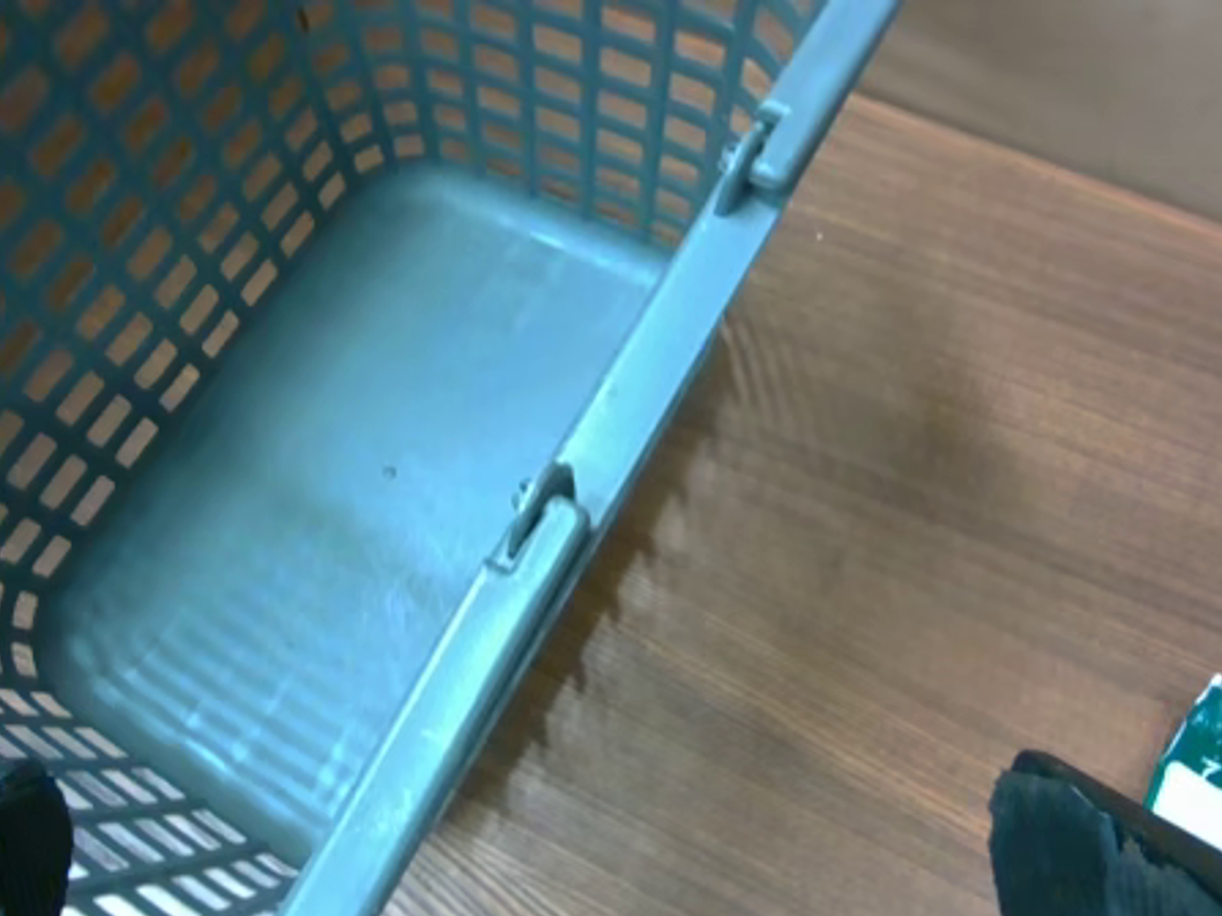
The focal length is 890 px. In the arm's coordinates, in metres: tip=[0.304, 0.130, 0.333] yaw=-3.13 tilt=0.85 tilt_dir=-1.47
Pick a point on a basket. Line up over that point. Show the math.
Basket: pixel (192, 302)
Where the gripper would land: (605, 846)
Gap right in the picture ≈ -0.203 m
Gap up in the picture ≈ 0.254 m
Picture right, in the arm's axes = (cos(yaw), sin(yaw)) = (cos(-3.13), sin(-3.13)) = (-1.000, -0.012)
Picture up, in the arm's axes = (-sin(yaw), cos(yaw)) = (0.012, -1.000)
Move = gap right × picture right + gap up × picture up = -0.203 × (-1.000, -0.012) + 0.254 × (0.012, -1.000) = (0.206, -0.252) m
New position = tip + move = (0.304, 0.130) + (0.206, -0.252) = (0.510, -0.122) m
Length of the move = √(0.206² + (-0.252)²) = 0.325 m
Lined up already (within 0.02 m)? 0.325 ≥ 0.02, so no
